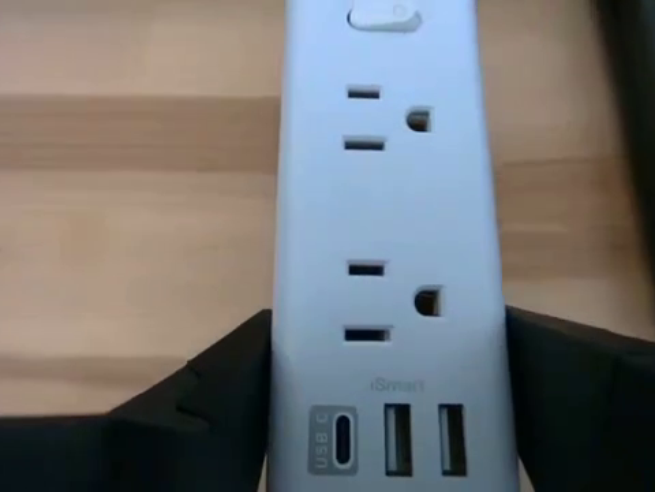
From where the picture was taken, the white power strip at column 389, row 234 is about 9 cm away.
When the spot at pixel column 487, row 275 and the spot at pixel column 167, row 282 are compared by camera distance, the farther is the spot at pixel column 167, row 282.
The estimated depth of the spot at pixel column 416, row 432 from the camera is 8 cm.
